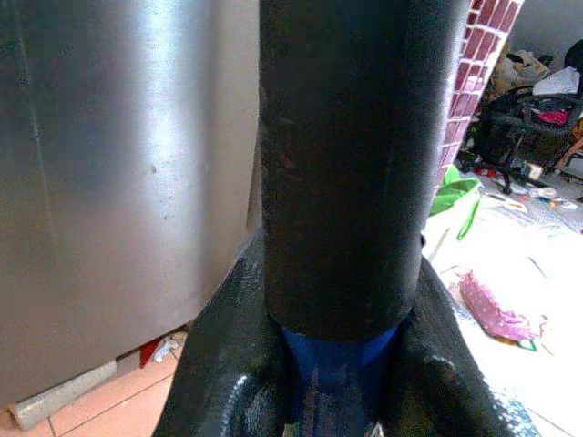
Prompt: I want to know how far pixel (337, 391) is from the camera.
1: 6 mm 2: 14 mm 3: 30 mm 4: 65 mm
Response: 4

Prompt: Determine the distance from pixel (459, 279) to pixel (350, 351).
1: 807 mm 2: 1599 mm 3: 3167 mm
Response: 2

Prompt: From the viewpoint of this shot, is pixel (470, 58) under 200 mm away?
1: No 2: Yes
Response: 1

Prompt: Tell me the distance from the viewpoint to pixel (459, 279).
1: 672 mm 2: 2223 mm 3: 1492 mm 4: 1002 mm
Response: 3

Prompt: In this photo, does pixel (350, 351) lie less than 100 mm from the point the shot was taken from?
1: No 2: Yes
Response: 2

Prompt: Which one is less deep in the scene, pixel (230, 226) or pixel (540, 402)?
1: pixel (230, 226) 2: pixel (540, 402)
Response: 1

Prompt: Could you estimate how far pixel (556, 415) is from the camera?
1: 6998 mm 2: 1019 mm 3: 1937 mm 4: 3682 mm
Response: 2

